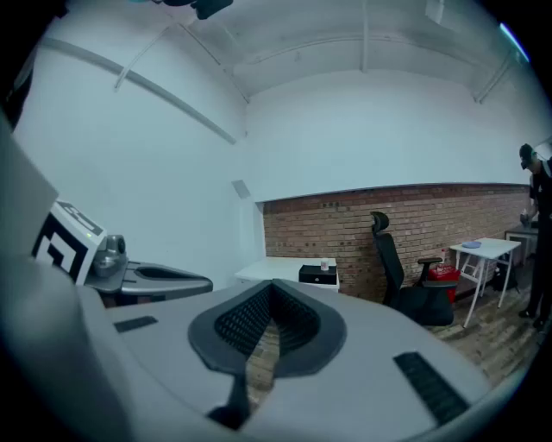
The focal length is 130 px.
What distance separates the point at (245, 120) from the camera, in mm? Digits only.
1564

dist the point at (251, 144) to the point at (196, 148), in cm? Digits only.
75.9

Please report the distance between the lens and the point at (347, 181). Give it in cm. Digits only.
112.2

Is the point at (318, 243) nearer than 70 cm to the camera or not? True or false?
false

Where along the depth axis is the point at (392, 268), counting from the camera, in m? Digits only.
0.737

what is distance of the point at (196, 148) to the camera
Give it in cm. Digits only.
94.9

